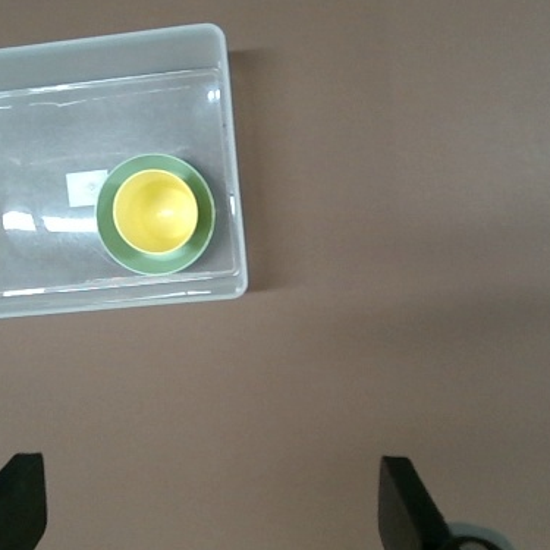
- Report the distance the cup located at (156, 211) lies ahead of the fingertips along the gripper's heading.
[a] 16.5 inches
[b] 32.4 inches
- a
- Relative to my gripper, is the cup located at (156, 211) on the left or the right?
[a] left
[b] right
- a
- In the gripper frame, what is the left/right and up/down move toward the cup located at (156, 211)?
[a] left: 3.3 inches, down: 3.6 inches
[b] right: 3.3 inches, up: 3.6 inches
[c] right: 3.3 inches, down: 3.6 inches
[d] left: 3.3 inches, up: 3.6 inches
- d
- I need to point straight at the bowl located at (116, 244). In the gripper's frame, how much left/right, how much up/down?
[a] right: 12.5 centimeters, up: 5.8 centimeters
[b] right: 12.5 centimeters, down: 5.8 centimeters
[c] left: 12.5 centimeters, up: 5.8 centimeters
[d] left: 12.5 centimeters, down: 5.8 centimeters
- c
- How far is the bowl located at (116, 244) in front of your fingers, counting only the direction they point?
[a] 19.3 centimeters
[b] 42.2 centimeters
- b
